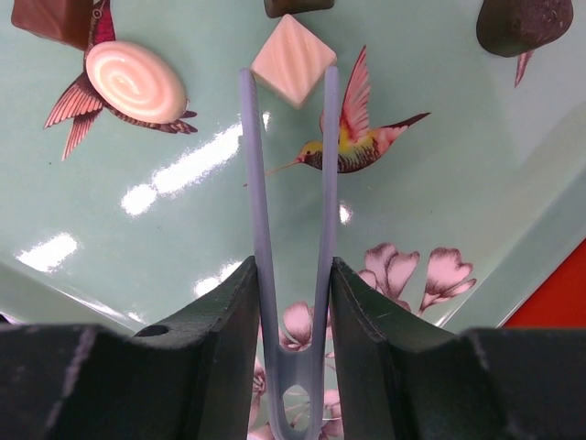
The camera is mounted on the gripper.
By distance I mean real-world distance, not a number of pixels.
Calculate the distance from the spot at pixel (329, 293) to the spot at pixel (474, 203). The distance is about 9.7cm.
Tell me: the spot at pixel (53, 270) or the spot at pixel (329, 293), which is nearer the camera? The spot at pixel (329, 293), by the look of it.
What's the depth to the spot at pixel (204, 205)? The spot at pixel (204, 205) sits about 16.3cm away.
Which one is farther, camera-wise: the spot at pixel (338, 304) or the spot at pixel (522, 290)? The spot at pixel (522, 290) is the more distant one.
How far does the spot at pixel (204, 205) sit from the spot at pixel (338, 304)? That's roughly 9.2cm.
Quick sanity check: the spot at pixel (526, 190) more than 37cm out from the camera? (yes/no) No.
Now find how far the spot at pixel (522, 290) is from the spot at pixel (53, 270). They're about 22.4cm apart.
